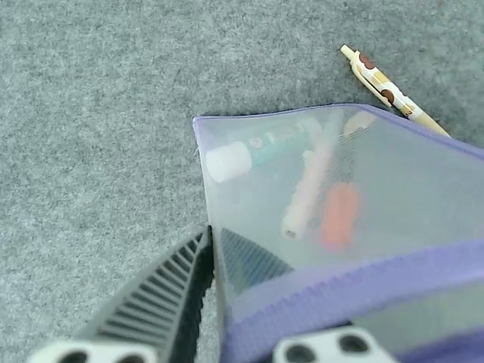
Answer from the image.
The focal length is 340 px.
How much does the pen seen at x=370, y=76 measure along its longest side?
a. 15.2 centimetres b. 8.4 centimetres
b. 8.4 centimetres

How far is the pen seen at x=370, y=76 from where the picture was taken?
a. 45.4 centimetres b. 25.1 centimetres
b. 25.1 centimetres

